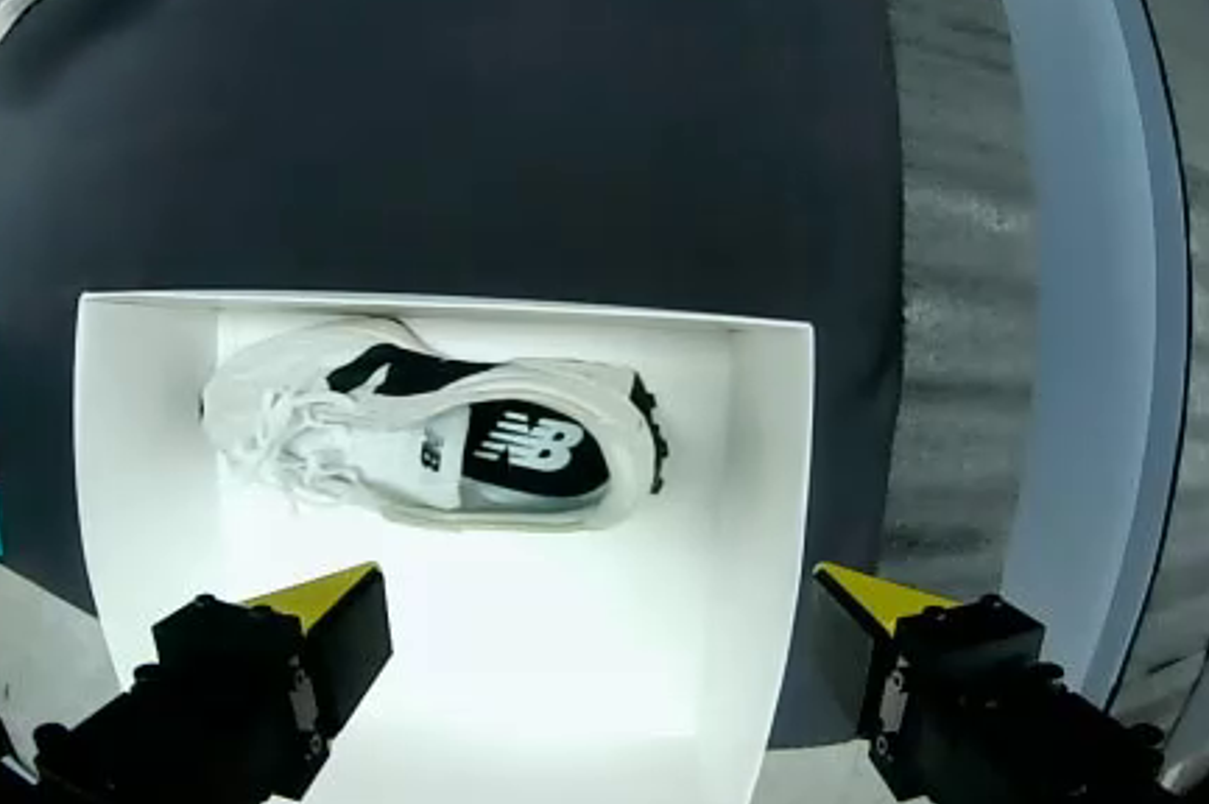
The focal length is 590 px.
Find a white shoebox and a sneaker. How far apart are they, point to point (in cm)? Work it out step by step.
White shoebox: at (565, 716), depth ≈ 36.6 cm
Sneaker: at (342, 408), depth ≈ 28.9 cm
Difference in the image plane ≈ 25.7 cm
Depth difference = 36.6 − 28.9 = 7.7 cm
Straight-line distance = √(difference in the image plane² + depth difference²) = √(25.7² + 7.7²) = 26.8 cm
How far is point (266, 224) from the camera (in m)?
0.370
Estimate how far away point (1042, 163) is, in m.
0.354
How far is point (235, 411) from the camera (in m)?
0.306
